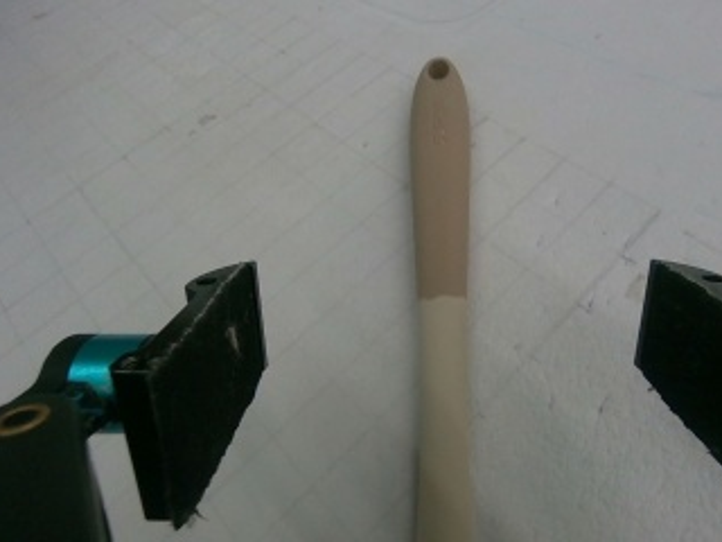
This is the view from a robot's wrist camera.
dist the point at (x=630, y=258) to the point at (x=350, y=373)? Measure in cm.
9.9

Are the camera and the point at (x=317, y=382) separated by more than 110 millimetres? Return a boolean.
true

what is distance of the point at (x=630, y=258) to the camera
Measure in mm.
155

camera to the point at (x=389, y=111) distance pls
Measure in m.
0.216

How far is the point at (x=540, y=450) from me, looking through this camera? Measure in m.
0.131

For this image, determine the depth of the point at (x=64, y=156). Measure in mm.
245

